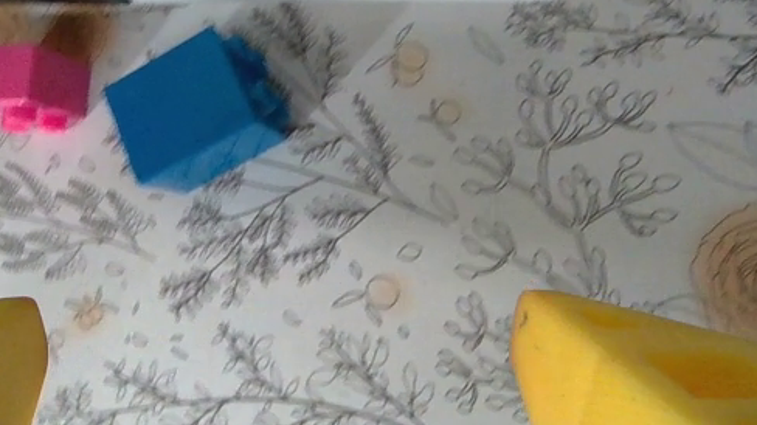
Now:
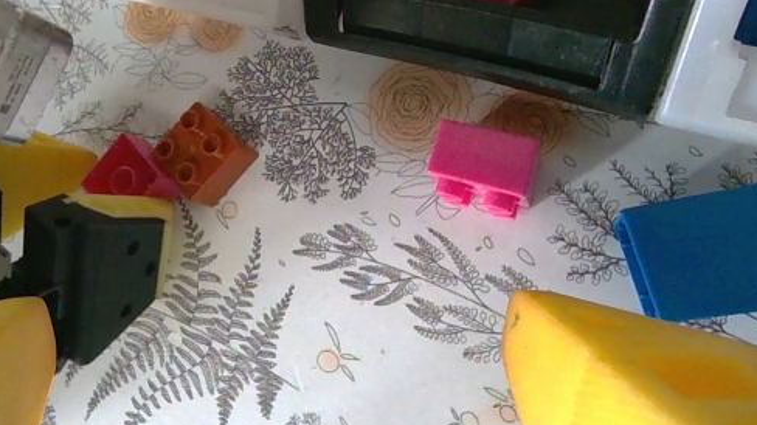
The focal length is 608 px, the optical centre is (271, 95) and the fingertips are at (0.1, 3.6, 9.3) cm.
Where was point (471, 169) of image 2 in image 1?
out of view
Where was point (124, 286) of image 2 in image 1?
out of view
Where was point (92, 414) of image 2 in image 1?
out of view
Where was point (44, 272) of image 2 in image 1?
out of view
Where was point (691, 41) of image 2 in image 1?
out of view
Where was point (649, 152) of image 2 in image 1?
[175, 35]
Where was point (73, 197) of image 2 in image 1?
out of view
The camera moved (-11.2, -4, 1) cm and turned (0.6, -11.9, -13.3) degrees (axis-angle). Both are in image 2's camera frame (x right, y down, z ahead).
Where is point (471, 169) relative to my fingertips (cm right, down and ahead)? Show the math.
Same point in image 1: out of view, so can't triangulate
Estimated depth ≈ 19.5 cm
Right of the camera = (x - centre x) * depth / focal length = (471 - 271) * 19.5 / 608 = 6.4 cm
Down from the camera = (y - centre y) * depth / focal length = (169 - 95) * 19.5 / 608 = 2.4 cm
Offset = (right, down, depth) - fingertips = (6.4, 2.4, 19.5) - (0.1, 3.6, 9.3) = (6.3, -1.2, 10.2) cm
Is that point where the fingertips would close? no
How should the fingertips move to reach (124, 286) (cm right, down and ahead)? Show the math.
Same point in image 1: out of view, so can't triangulate
Estimated depth ≈ 21.9 cm
Right of the camera = (x - centre x) * depth / focal length = (124 - 271) * 21.9 / 608 = -5.3 cm
Down from the camera = (y - centre y) * depth / focal length = (286 - 95) * 21.9 / 608 = 6.9 cm
Offset = (right, down, depth) - fingertips = (-5.3, 6.9, 21.9) - (0.1, 3.6, 9.3) = (-5.4, 3.3, 12.6) cm
Is that point where the fingertips would close? no
